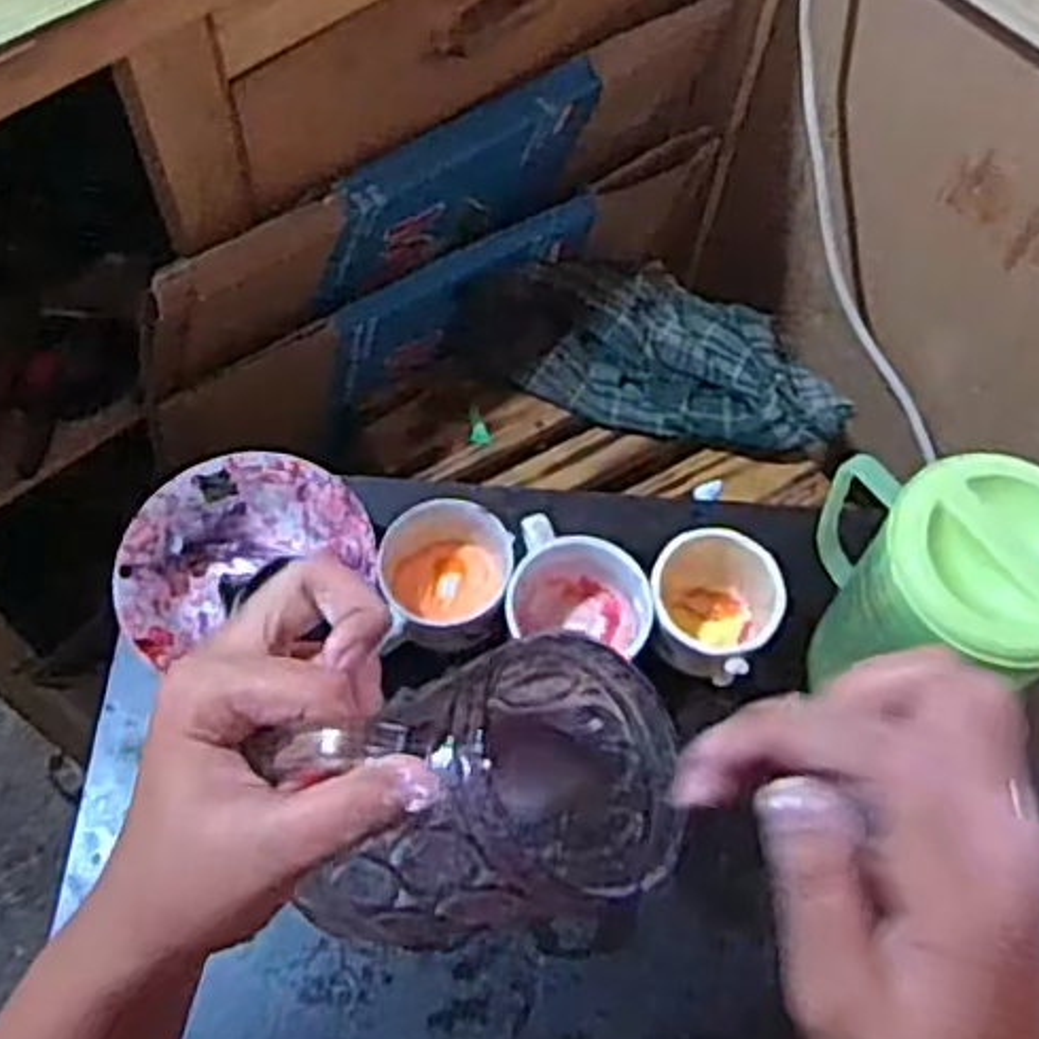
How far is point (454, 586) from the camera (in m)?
0.70
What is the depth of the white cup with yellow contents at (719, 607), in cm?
71.9
